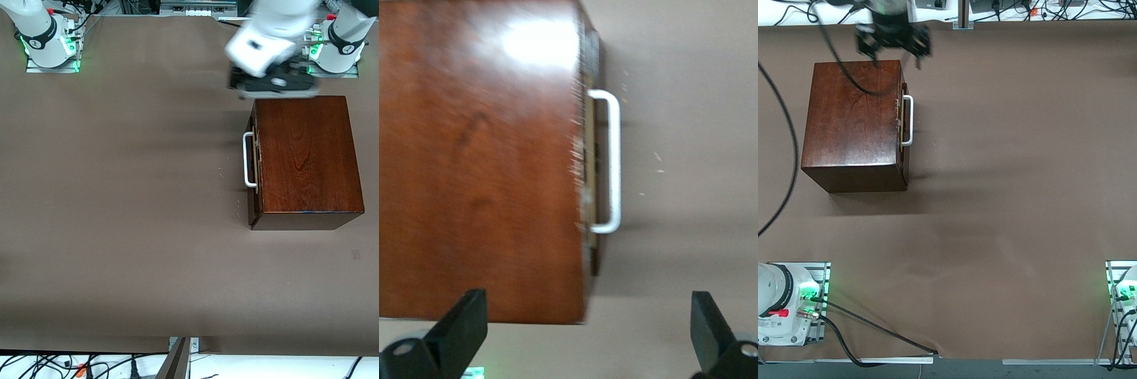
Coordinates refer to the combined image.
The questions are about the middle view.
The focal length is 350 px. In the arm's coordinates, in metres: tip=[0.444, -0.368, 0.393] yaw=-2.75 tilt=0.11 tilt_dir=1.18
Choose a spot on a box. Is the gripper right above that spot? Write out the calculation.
Box: at (456, 154)
Going straight down, the gripper lands at: (625, 164)
Offset right in the image ≈ -0.166 m
Offset up in the image ≈ 0.044 m
Image right, in the arm's axes = (cos(yaw), sin(yaw)) = (cos(-2.75), sin(-2.75)) = (-0.924, -0.382)
Image up, in the arm's axes = (-sin(yaw), cos(yaw)) = (0.382, -0.924)
Move = offset right · image right + offset up · image up = -0.166 · (-0.924, -0.382) + 0.044 · (0.382, -0.924) = (0.170, 0.023) m
Target = tip + move = (0.444, -0.368) + (0.170, 0.023) = (0.614, -0.345) m
Length of the move = √(0.170² + 0.023²) = 0.172 m
Lined up (within 0.02 m)? 0.172 ≥ 0.02, so no
